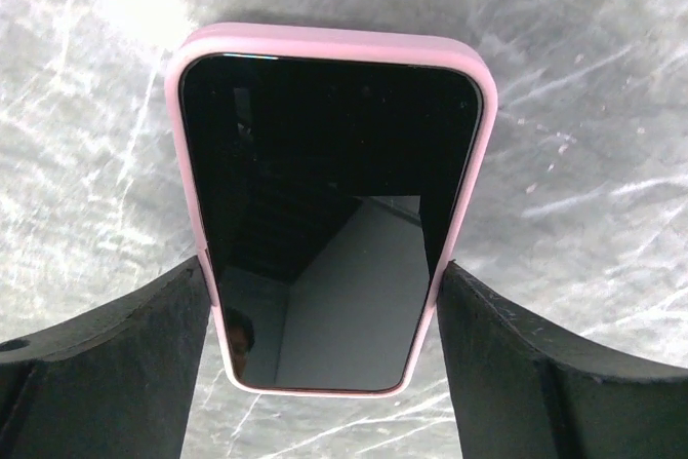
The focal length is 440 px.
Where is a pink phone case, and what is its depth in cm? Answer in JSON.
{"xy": [230, 37], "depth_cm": 9.7}
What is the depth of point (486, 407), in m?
0.10
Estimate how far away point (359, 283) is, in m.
0.14
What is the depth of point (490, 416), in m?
0.09
